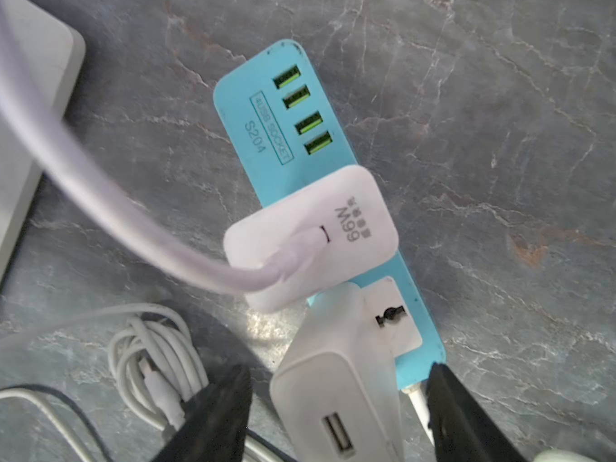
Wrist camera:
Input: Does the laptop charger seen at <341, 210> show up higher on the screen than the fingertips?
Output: yes
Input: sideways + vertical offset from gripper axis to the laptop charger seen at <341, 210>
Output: 0.2cm to the right, then 4.2cm up
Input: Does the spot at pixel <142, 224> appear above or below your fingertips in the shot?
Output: above
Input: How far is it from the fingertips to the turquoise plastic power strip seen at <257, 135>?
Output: around 10.1cm
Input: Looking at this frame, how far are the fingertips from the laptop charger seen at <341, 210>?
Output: around 5.2cm
